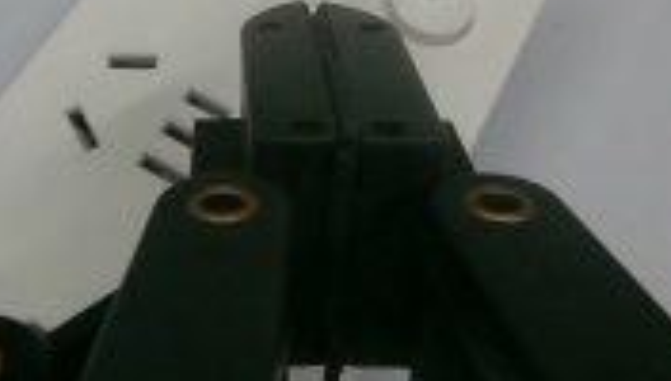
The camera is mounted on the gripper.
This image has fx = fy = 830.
Q: camera to pixel [665, 241] distance pls
A: Somewhere near 6.5 inches.
Q: camera to pixel [215, 150] distance pls
A: Somewhere near 3.6 inches.
Q: camera to pixel [604, 287] distance pls
A: Somewhere near 2.7 inches.
Q: camera to pixel [589, 196] distance pls
A: Somewhere near 6.6 inches.
Q: camera to pixel [146, 173] distance pls
A: Somewhere near 4.9 inches.
